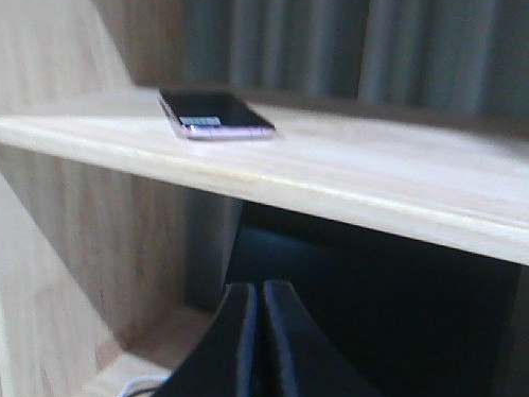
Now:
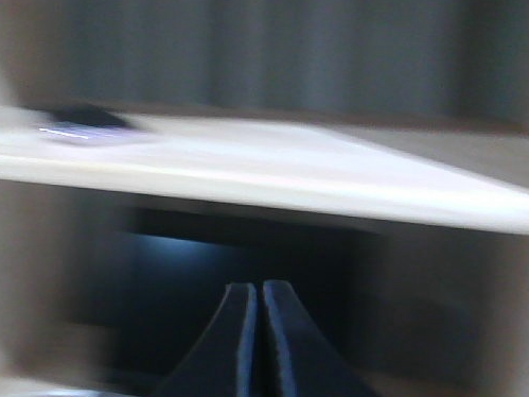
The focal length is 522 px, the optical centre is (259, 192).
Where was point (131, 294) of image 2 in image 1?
hidden
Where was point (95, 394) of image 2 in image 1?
hidden
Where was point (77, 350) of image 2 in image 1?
[189, 335]
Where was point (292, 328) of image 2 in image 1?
on the gripper
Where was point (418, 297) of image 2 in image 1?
out of view
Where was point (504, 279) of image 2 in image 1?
out of view
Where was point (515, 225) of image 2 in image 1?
out of view
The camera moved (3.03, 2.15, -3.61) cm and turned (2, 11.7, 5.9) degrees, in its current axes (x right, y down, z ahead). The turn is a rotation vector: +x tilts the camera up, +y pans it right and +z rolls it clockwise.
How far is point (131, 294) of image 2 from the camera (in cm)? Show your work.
Same point in image 1: hidden, so can't triangulate
Estimated depth ~ 64.4 cm
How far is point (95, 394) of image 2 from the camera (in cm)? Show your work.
Same point in image 1: hidden, so can't triangulate
Estimated depth ~ 61.2 cm
